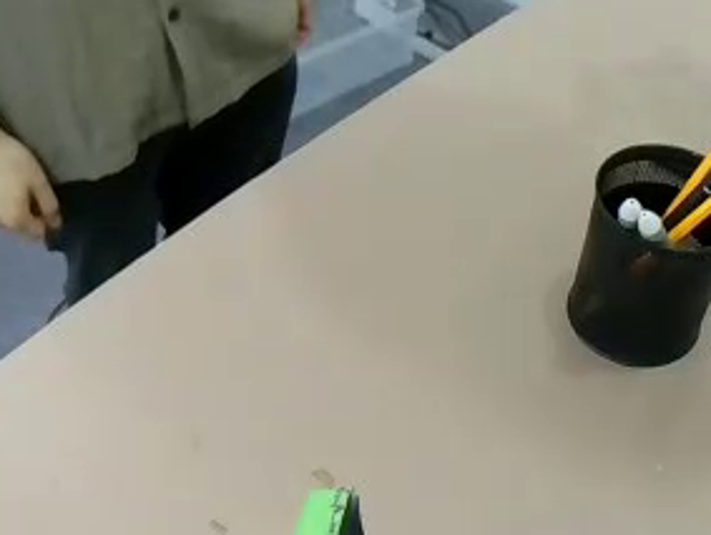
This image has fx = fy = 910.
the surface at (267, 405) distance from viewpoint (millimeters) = 483
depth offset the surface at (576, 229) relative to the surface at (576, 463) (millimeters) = 114
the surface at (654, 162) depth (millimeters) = 484
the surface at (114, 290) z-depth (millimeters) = 539
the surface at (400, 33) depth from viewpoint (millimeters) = 2534
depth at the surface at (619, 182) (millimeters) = 484
